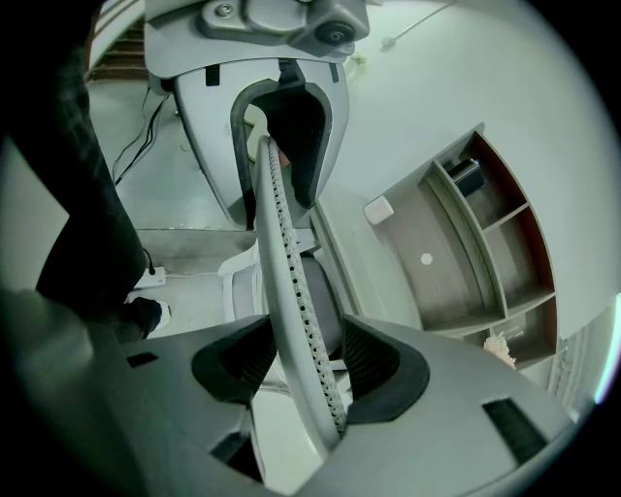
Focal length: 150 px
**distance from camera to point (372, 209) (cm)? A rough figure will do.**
Roughly 55 cm from the viewpoint.

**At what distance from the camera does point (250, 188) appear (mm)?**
Close to 82 mm.

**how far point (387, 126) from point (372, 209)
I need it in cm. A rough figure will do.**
54 cm or so.

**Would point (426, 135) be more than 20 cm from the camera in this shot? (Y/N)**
Y

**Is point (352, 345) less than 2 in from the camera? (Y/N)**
N

